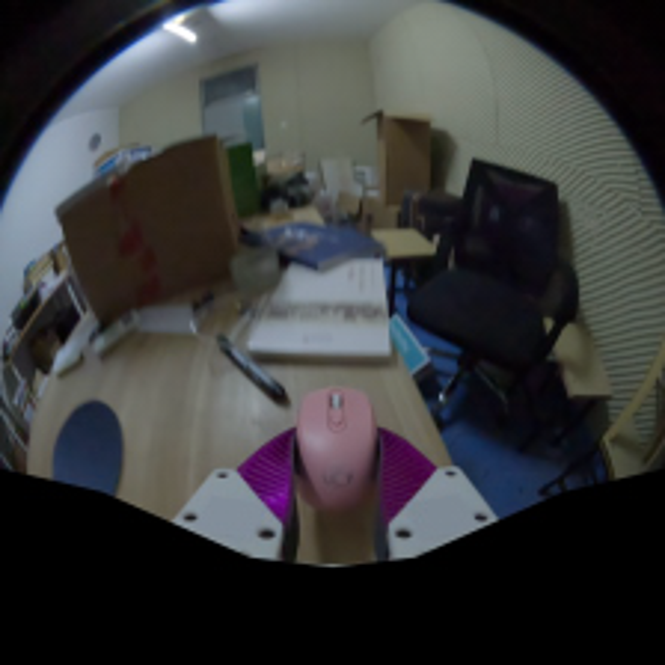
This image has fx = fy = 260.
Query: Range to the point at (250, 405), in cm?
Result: 26.8 cm
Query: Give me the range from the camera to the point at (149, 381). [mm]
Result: 299 mm
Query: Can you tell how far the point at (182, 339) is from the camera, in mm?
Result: 366 mm
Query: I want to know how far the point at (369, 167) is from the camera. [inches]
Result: 107.0 in
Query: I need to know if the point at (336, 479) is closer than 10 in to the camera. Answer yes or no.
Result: yes
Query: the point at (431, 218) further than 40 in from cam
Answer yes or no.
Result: yes
